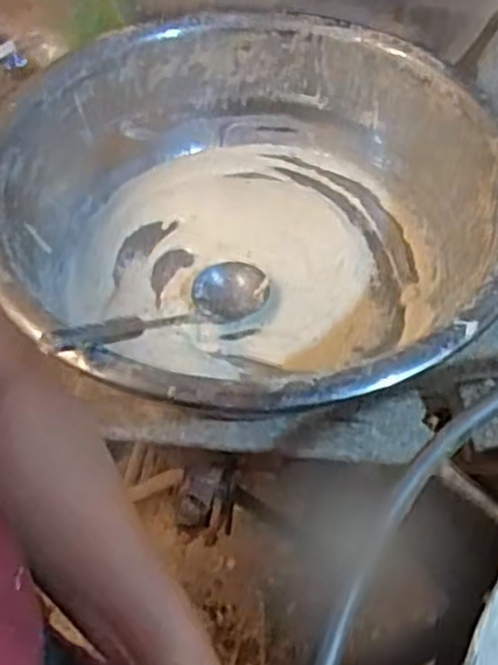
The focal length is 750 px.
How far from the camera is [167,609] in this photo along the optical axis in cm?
43.2

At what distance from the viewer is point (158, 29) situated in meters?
0.963

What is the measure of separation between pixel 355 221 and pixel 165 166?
0.913ft

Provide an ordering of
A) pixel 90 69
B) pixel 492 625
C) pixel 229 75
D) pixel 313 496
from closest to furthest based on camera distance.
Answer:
1. pixel 492 625
2. pixel 90 69
3. pixel 229 75
4. pixel 313 496

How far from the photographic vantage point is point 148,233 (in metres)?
0.988

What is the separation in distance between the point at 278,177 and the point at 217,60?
0.597 ft

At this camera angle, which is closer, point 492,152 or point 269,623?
point 492,152

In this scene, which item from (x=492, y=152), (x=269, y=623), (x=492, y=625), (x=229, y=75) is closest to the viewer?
(x=492, y=625)

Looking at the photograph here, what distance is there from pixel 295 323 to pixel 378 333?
100 mm

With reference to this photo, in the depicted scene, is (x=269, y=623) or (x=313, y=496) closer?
(x=269, y=623)

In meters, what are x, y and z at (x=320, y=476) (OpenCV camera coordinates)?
(0.132, 0.261, 1.416)

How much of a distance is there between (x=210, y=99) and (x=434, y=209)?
1.144ft

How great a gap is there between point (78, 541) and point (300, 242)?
61.4cm

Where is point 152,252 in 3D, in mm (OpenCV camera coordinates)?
(-124, -104, 969)

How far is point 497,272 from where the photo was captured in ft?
2.353

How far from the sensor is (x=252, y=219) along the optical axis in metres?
1.009

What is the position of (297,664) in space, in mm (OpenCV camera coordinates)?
(72, 472, 1135)

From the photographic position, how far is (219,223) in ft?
3.282

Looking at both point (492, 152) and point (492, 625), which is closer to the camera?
point (492, 625)

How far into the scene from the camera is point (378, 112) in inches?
39.36

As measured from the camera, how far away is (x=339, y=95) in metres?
1.024

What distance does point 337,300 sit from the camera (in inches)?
36.03

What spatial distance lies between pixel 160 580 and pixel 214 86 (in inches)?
30.20
